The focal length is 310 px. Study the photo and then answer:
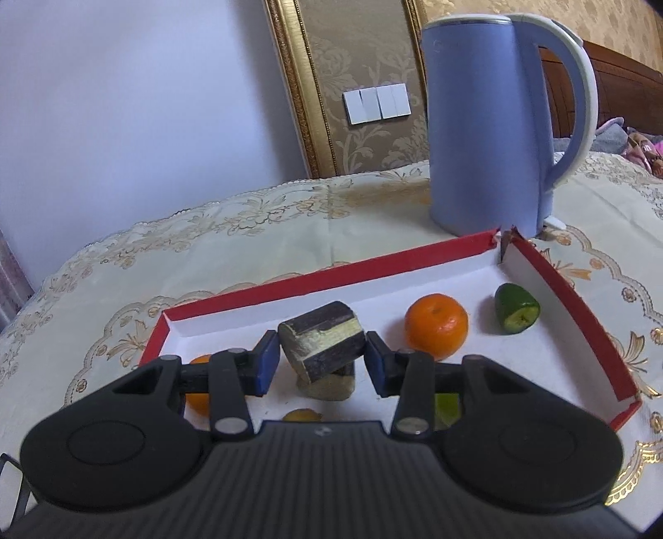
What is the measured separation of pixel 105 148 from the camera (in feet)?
2.365

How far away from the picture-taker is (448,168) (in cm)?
28.9

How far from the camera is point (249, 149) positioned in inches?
32.30

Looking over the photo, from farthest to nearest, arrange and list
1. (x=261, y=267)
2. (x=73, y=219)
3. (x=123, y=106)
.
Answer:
(x=73, y=219), (x=123, y=106), (x=261, y=267)

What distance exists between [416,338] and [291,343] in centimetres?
9.1

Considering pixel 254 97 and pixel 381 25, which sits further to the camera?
pixel 254 97

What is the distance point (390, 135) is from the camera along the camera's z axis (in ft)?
2.553

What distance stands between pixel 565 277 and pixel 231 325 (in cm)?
30.9

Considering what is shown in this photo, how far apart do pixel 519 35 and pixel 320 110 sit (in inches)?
23.11

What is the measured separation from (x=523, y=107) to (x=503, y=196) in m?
0.091

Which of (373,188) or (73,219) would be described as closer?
(373,188)

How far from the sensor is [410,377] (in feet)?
0.274

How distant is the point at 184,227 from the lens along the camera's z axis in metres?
0.514

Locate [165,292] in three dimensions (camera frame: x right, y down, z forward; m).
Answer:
(-0.194, 0.038, 0.346)

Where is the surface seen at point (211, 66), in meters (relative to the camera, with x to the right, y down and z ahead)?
(-0.303, -0.535, 0.682)

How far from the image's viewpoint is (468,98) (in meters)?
0.230

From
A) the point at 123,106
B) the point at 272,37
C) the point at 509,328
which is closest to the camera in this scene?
the point at 509,328

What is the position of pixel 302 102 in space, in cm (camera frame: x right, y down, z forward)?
(-4.9, -39.2, 68.7)

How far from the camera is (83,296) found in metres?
0.400

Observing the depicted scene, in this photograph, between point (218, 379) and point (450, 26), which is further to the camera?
point (450, 26)

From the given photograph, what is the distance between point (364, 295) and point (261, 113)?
0.712 m

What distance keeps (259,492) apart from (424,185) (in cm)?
46.1

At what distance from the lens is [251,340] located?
0.248 meters
